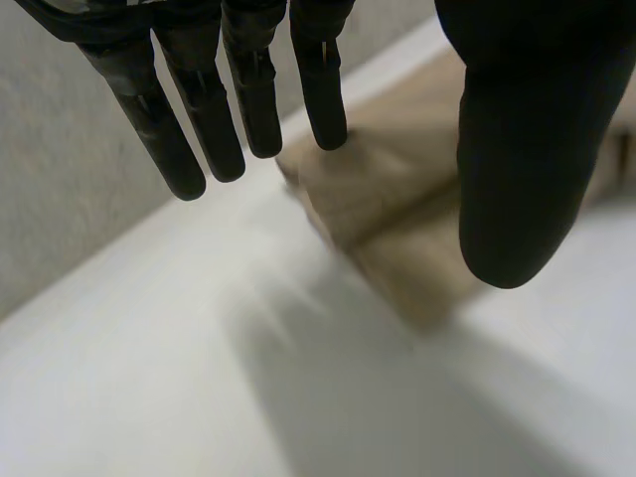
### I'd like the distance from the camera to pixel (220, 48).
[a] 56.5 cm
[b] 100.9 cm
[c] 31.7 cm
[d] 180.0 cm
a

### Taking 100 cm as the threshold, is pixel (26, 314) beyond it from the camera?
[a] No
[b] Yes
a

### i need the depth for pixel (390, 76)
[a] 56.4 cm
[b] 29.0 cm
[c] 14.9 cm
a

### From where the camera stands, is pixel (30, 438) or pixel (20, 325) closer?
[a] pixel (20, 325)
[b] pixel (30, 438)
b

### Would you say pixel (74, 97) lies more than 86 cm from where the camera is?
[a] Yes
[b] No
b

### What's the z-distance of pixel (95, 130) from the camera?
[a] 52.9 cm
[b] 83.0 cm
a

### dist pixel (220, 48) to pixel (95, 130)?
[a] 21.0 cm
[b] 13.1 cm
a

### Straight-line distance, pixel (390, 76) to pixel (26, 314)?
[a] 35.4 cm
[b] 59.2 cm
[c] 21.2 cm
b

